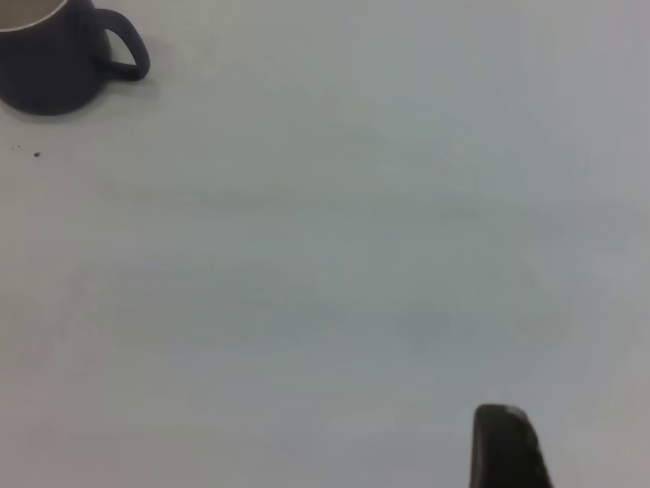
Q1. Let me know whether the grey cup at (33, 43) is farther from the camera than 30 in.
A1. no

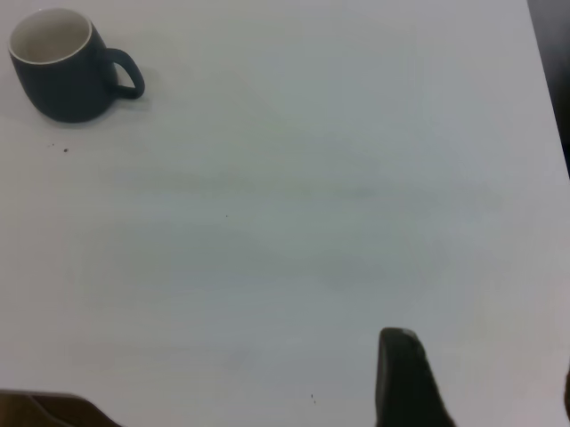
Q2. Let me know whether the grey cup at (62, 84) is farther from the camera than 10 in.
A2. yes

